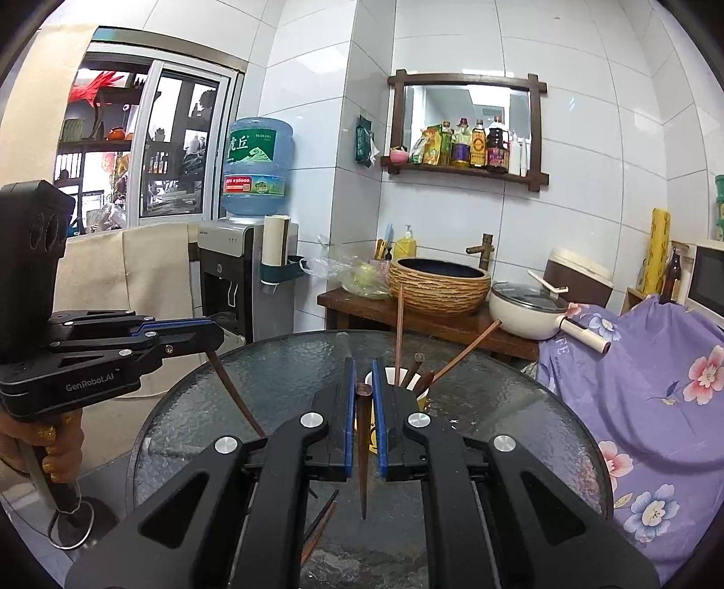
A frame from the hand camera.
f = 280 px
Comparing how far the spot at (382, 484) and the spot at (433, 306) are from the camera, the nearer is the spot at (382, 484).
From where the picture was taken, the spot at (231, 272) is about 93.5 cm away.
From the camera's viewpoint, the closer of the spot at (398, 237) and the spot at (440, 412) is the spot at (440, 412).
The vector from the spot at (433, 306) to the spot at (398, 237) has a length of 54.6 cm.
